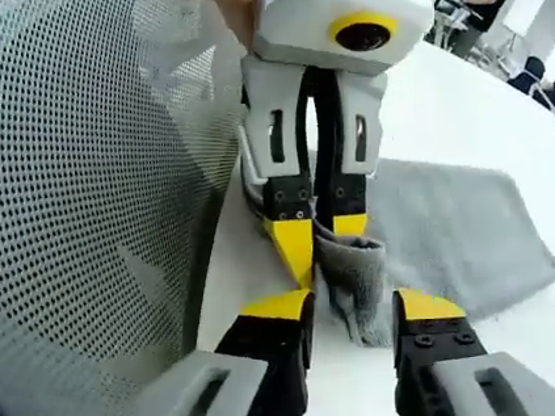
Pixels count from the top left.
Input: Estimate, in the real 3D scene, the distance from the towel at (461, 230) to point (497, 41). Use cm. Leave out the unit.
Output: 368.4
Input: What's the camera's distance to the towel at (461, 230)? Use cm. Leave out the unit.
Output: 23.8
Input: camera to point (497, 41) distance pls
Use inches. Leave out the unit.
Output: 83.2
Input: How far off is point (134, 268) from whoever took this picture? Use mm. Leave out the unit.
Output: 146
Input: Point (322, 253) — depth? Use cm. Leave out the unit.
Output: 14.9
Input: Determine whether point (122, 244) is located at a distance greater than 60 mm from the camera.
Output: yep
